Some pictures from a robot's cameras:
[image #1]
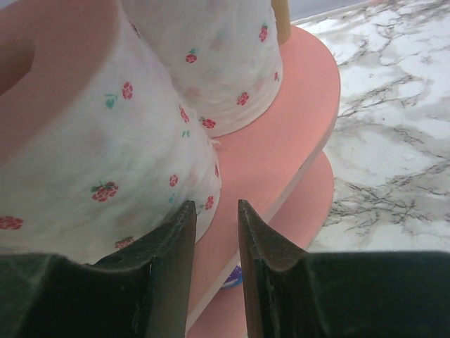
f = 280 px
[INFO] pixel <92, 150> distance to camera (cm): 9.8
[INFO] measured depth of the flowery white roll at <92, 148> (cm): 9.7
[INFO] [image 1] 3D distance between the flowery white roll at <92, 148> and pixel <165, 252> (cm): 4.7
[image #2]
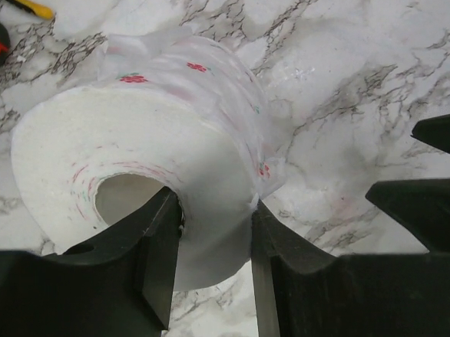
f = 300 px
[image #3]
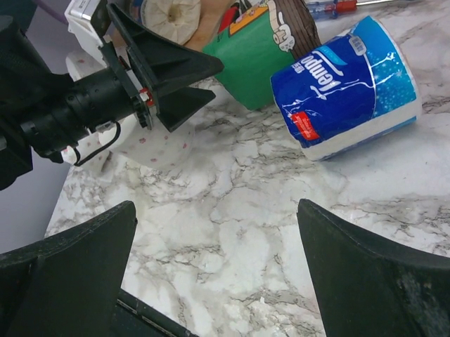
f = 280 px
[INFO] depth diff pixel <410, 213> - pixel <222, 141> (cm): -17.2
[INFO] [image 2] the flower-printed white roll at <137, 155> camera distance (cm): 11.6
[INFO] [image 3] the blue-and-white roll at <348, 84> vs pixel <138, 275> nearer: blue-and-white roll at <348, 84>
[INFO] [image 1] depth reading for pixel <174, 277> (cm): 8.7
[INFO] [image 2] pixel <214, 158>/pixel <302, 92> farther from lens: pixel <302, 92>
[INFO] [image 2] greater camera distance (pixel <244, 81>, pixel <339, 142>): pixel <339, 142>
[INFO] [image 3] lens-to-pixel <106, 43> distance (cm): 28.5
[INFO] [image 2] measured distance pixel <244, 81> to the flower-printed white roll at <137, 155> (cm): 8.4
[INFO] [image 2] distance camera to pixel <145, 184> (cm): 14.4
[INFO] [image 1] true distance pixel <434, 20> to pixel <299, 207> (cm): 38.6
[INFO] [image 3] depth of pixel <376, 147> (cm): 30.4
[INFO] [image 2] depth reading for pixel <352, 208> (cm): 33.2
